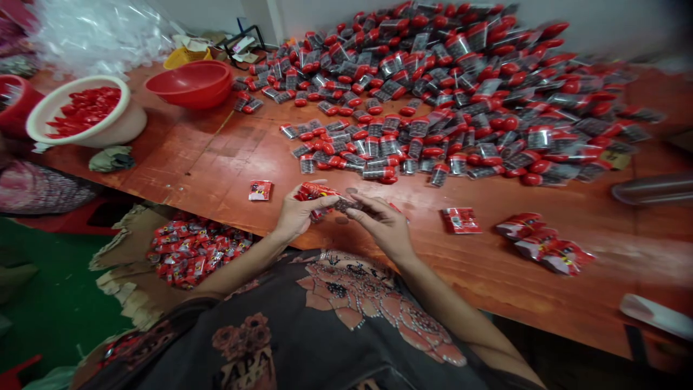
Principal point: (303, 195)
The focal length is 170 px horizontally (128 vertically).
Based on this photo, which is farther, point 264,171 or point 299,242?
point 264,171

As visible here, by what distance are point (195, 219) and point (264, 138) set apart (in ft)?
1.557

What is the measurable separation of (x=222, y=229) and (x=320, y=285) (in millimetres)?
617

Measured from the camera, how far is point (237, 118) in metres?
0.565

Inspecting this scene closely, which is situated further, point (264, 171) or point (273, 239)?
point (264, 171)

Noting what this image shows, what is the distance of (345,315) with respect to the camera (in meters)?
0.161

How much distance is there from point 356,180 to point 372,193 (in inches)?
2.24

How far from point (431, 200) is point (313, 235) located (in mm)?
295

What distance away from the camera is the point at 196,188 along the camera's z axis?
49.9 centimetres

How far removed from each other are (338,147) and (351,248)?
32.3 cm

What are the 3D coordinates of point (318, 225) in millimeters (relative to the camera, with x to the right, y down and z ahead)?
(36, 97, 407)

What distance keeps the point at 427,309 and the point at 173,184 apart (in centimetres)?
68.7

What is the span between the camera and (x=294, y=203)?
0.278m

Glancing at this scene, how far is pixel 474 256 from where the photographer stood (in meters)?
0.357

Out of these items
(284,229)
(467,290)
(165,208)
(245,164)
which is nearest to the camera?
(284,229)

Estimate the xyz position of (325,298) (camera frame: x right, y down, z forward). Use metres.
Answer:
(0.023, 0.139, 0.173)

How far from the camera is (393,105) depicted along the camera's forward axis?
0.496 metres

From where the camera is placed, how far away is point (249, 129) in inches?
21.04

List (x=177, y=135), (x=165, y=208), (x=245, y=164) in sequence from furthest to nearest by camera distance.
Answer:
1. (x=165, y=208)
2. (x=177, y=135)
3. (x=245, y=164)

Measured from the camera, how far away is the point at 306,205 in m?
0.267

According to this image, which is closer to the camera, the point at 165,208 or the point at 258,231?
the point at 258,231

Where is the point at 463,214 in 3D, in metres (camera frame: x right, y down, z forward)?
(0.345, 0.054, 0.365)

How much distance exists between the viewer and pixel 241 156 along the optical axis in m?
0.514
